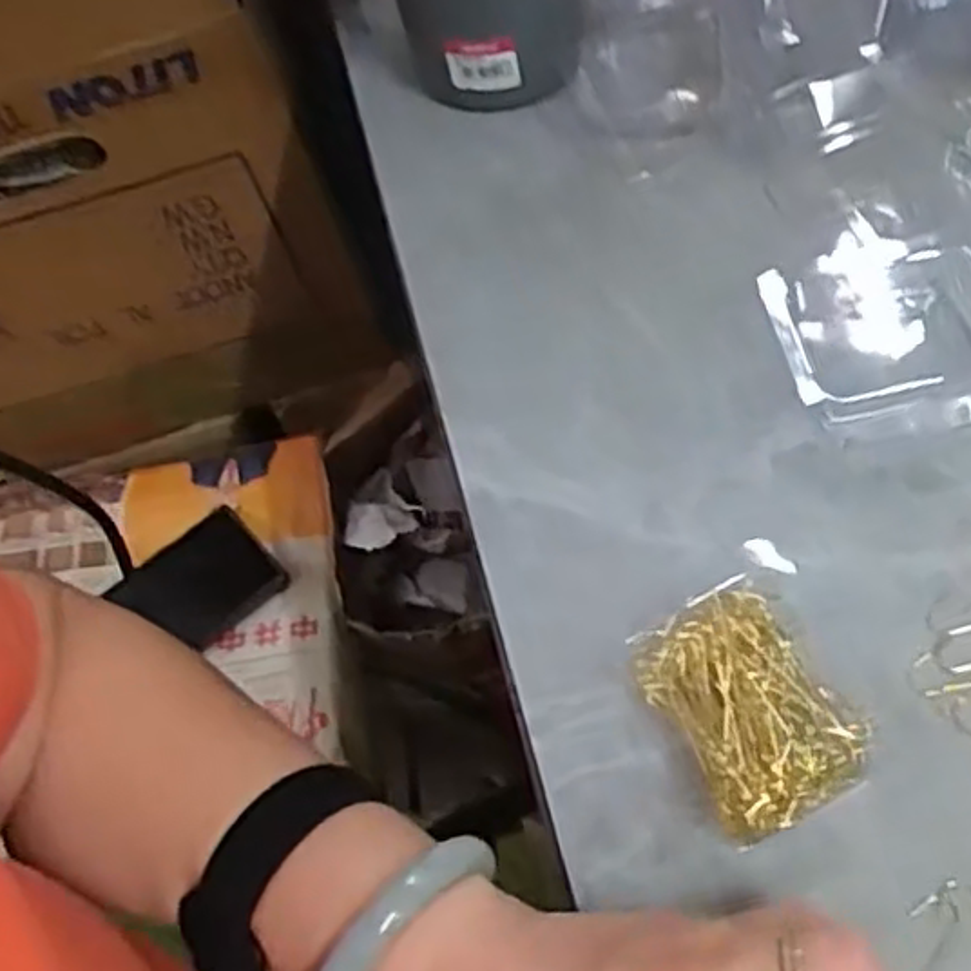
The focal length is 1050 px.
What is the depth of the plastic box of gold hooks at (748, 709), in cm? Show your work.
Opposite edges: (684, 605), (817, 808)
Real size ≈ 7.7 cm
Size in pixels = √((817 − 684)² + (808 − 605)²) = 243 px
Depth = focal length × real size / size in pixels = 1050 × 7.7 / 243 = 33.3 cm
